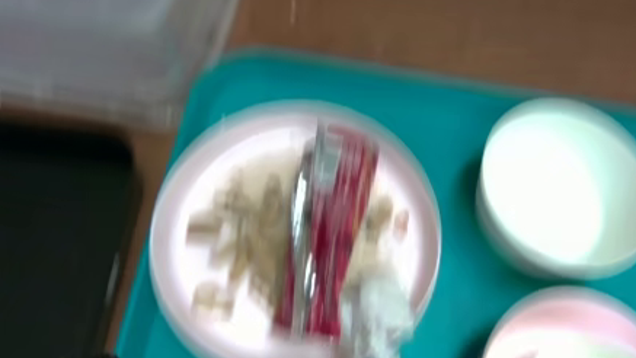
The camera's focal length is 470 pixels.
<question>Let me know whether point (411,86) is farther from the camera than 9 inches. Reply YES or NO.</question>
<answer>YES.</answer>
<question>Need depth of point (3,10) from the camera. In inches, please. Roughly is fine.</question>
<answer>Somewhere near 11 inches.</answer>
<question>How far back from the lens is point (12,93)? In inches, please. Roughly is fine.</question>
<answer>That's 14 inches.</answer>
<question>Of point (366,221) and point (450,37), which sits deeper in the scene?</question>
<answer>Looks like point (450,37).</answer>
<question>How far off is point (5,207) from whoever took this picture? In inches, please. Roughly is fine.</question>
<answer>Maybe 13 inches.</answer>
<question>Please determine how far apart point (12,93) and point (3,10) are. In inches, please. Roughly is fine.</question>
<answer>Best guess: 4 inches.</answer>
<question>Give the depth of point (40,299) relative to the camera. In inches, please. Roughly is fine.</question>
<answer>Somewhere near 12 inches.</answer>
